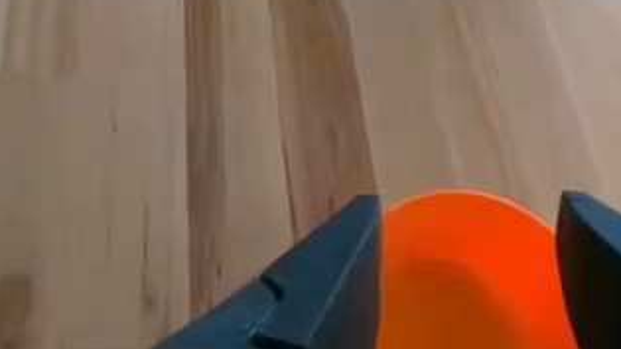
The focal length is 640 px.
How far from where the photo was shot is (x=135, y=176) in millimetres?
296

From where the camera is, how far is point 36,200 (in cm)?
28.3

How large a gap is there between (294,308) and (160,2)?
0.30 m

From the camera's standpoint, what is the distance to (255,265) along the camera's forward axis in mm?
289

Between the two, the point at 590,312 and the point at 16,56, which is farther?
the point at 16,56

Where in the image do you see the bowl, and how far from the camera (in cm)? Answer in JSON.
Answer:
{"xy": [464, 316], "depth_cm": 29.0}

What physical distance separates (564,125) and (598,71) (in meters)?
0.06

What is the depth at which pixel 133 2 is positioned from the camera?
0.34 m

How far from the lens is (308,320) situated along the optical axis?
0.07 m

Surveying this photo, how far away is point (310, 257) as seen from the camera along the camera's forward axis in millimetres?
81

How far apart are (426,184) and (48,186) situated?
171 mm

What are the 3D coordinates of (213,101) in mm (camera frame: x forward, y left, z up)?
(320, 46, 36)

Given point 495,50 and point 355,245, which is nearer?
point 355,245

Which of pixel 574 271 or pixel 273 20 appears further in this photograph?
pixel 273 20

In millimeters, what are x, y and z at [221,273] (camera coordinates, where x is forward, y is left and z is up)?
(284, 36, -41)

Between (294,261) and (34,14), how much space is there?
287mm

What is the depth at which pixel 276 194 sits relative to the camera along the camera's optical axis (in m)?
0.30

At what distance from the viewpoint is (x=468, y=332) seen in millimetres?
287
